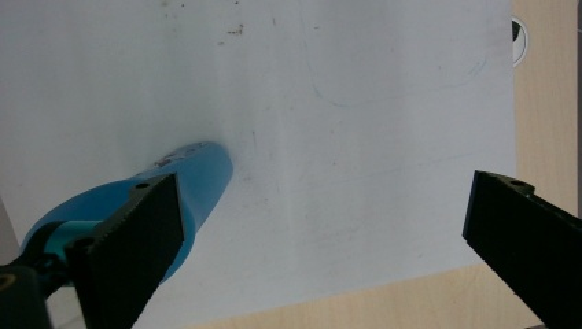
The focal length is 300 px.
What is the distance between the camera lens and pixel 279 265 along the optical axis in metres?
0.309

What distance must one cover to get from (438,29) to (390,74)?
62 millimetres

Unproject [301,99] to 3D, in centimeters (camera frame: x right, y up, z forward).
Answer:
(1.0, 6.2, 28.4)

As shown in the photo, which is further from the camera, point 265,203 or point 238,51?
point 265,203

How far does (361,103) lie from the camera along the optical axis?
0.949ft

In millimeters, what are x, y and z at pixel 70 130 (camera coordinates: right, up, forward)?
(-200, 30, 269)

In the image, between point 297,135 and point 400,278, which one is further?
point 400,278

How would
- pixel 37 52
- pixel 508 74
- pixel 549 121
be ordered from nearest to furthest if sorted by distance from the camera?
pixel 37 52 < pixel 508 74 < pixel 549 121

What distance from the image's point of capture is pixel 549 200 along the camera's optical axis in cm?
34.2

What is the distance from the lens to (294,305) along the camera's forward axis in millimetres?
337

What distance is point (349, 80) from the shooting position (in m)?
0.285

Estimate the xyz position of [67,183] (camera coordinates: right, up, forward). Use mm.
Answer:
(-208, -18, 276)

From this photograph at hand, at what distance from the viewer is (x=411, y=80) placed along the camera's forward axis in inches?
11.40

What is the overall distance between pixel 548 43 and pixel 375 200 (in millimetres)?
244

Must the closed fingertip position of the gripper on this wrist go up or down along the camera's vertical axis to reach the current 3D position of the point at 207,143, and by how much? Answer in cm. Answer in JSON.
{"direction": "up", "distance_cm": 2.6}

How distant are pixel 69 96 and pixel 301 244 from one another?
25.7 cm

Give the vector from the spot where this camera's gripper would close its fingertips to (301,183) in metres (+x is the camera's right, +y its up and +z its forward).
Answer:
(0.002, -0.012, 0.184)

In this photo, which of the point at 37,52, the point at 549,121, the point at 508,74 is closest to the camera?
the point at 37,52

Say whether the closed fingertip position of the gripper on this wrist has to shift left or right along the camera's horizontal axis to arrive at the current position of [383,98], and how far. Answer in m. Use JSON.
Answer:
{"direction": "right", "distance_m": 0.082}

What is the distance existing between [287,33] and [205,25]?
74mm

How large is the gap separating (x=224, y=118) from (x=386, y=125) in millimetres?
157

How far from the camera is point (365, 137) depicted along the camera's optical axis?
0.968 ft

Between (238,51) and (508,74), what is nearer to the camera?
(238,51)

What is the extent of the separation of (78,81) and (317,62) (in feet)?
0.706

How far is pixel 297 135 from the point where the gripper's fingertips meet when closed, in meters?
0.180

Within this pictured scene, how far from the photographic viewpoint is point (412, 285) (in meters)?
0.346

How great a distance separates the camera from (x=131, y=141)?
275mm
